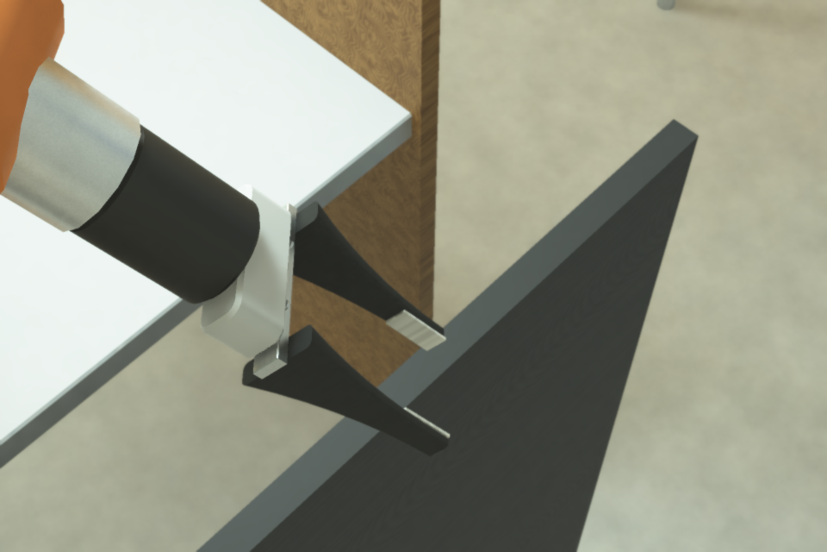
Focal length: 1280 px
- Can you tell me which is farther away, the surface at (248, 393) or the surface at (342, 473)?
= surface at (248, 393)
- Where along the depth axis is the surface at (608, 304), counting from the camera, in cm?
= 89
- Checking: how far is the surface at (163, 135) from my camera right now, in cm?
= 101
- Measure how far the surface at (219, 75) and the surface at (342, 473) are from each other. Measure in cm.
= 46
